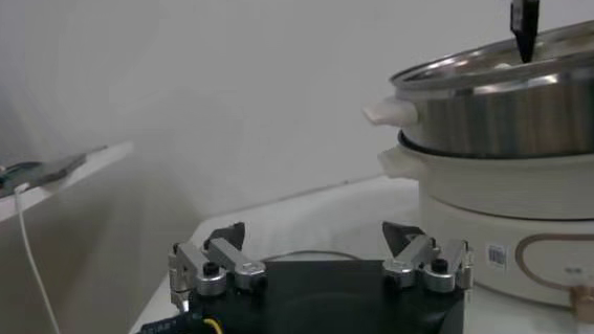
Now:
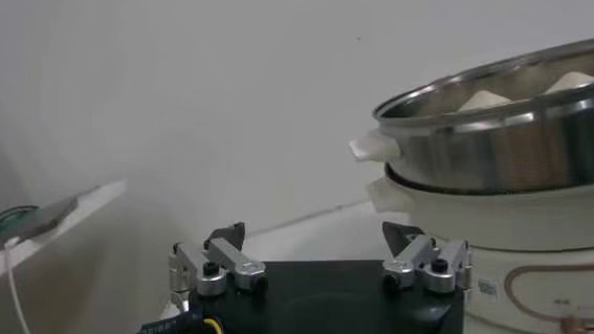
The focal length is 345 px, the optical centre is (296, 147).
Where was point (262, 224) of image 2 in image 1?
[271, 195]
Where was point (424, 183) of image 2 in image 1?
[439, 149]
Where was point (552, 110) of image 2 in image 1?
[578, 72]
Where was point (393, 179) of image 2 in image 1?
[407, 146]
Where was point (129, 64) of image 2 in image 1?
[142, 26]
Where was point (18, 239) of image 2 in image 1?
[28, 185]
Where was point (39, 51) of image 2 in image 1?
[52, 8]
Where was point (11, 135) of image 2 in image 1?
[22, 92]
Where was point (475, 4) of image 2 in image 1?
out of view
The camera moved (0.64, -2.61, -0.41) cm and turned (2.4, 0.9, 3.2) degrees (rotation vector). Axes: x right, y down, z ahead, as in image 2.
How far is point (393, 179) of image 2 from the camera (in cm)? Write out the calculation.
Match in image 1: (407, 146)
Lens distortion: small
Corrected for the turn = (407, 146) rotated by (-2.4, -0.9, -3.2) degrees = (401, 154)
Shift in y = 154 - 179 = -25 px
Pixels from centre = 154 - 147 = 7 px
Depth = (focal length * move down - pixels from centre * move ahead) / shift = (345 * (-2.61) - 7 * (-0.41)) / (-25) = (-900.45 - (-2.87)) / (-25) = -897.58 / (-25) = 35.9 cm
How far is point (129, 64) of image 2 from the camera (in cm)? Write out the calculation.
Match in image 1: (142, 26)
Lens distortion: small
Corrected for the turn = (142, 26) rotated by (-2.4, -0.9, -3.2) degrees = (131, 50)
Shift in y = 50 - 64 = -14 px
Pixels from centre = 50 - 147 = -97 px
Depth = (focal length * move down - pixels from centre * move ahead) / shift = (345 * (-2.61) - (-97) * (-0.41)) / (-14) = (-900.45 - 39.77) / (-14) = -940.22 / (-14) = 67.2 cm
